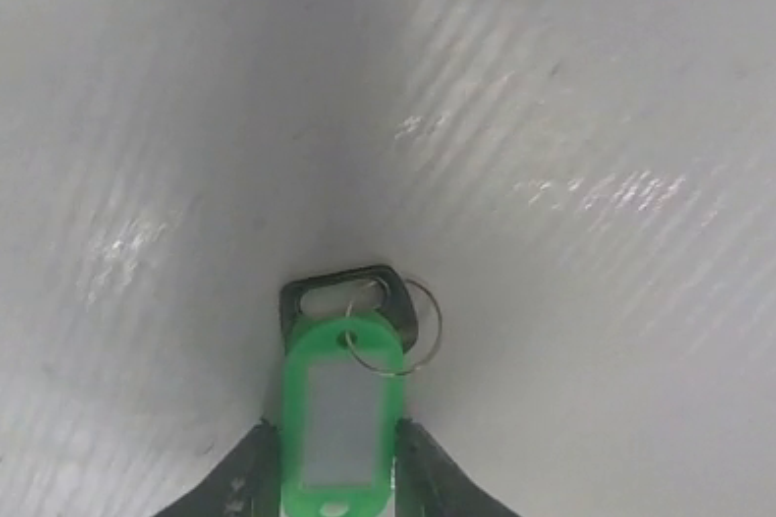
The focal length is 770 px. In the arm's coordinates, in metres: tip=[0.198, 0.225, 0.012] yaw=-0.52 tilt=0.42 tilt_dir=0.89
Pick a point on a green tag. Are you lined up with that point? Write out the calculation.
Green tag: pixel (342, 413)
Going straight down, the gripper lands at: (334, 436)
Gap right in the image ≈ 0.001 m
Gap up in the image ≈ 0.009 m
Image right, in the arm's axes = (cos(yaw), sin(yaw)) = (cos(-0.52), sin(-0.52)) = (0.868, -0.497)
Image up, in the arm's axes = (-sin(yaw), cos(yaw)) = (0.497, 0.868)
Move = gap right × image right + gap up × image up = 0.001 × (0.868, -0.497) + 0.009 × (0.497, 0.868) = (0.005, 0.007) m
New position = tip + move = (0.198, 0.225) + (0.005, 0.007) = (0.203, 0.232) m
Distance to move = √(0.005² + 0.007²) = 0.009 m
Lined up (within 0.02 m)? 0.009 < 0.02, so yes
